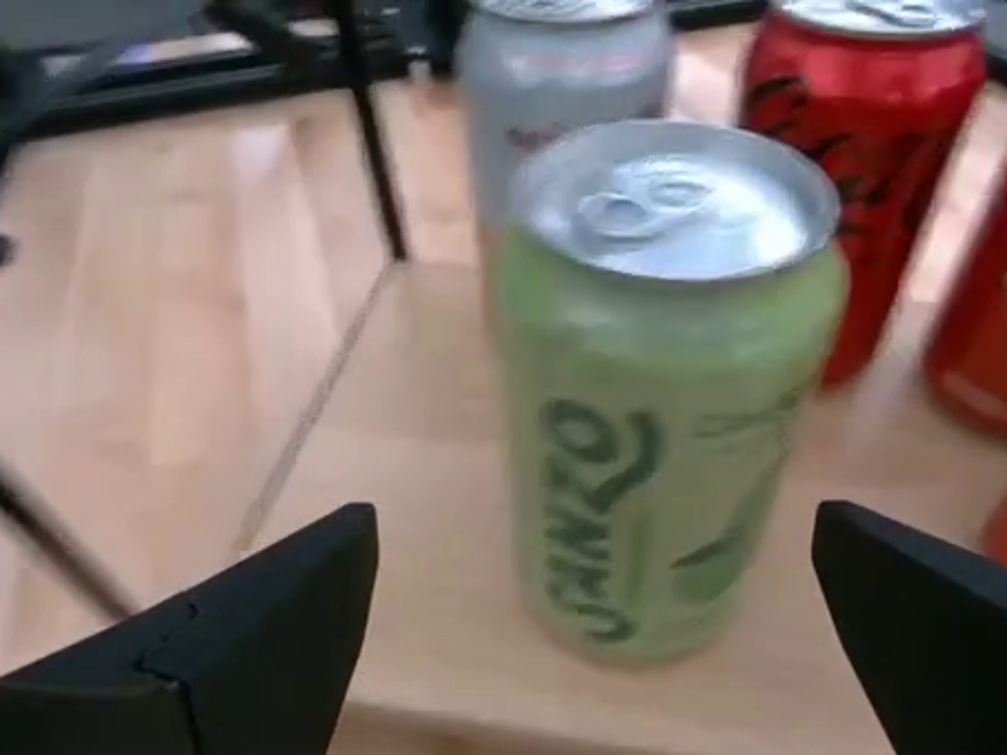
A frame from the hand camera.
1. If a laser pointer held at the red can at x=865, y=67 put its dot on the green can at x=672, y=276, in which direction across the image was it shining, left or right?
left
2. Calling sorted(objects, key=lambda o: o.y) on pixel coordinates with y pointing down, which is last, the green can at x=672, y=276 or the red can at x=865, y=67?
the green can
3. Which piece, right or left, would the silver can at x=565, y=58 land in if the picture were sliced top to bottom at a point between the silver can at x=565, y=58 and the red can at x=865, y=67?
left
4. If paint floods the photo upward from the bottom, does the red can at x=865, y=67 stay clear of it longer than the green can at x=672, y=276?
yes
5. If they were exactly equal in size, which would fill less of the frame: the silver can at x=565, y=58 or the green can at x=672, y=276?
the silver can
